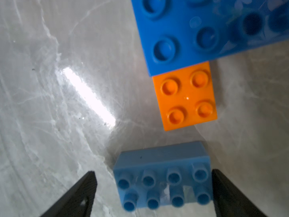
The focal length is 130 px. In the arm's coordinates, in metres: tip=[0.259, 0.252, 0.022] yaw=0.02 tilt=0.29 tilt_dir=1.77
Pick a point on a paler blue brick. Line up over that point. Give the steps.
Paler blue brick: at (163, 182)
Going straight down, the gripper lands at: (150, 179)
Gap right in the picture ≈ 0.008 m
Gap up in the picture ≈ 0.004 m
Picture right, in the arm's axes = (cos(yaw), sin(yaw)) = (cos(0.02), sin(0.02)) = (1.000, 0.020)
Picture up, in the arm's axes = (-sin(yaw), cos(yaw)) = (-0.020, 1.000)
Move = gap right * picture right + gap up * picture up = 0.008 * (1.000, 0.020) + 0.004 * (-0.020, 1.000) = (0.008, 0.004) m
New position = tip + move = (0.259, 0.252) + (0.008, 0.004) = (0.267, 0.256) m
Length of the move = sqrt(0.008^2 + 0.004^2) = 0.009 m
Lined up to begin with (within 0.02 m)? 0.009 < 0.02, so yes
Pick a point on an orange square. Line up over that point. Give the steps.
Orange square: at (185, 96)
Going straight down, the gripper lands at: (150, 179)
Gap right in the picture ≈ 0.019 m
Gap up in the picture ≈ 0.056 m
Picture right, in the arm's axes = (cos(yaw), sin(yaw)) = (cos(0.02), sin(0.02)) = (1.000, 0.020)
Picture up, in the arm's axes = (-sin(yaw), cos(yaw)) = (-0.020, 1.000)
Move = gap right * picture right + gap up * picture up = 0.019 * (1.000, 0.020) + 0.056 * (-0.020, 1.000) = (0.018, 0.056) m
New position = tip + move = (0.259, 0.252) + (0.018, 0.056) = (0.277, 0.308) m
Length of the move = sqrt(0.018^2 + 0.056^2) = 0.059 m
Lined up to begin with (within 0.02 m)? 0.059 >= 0.02, so no
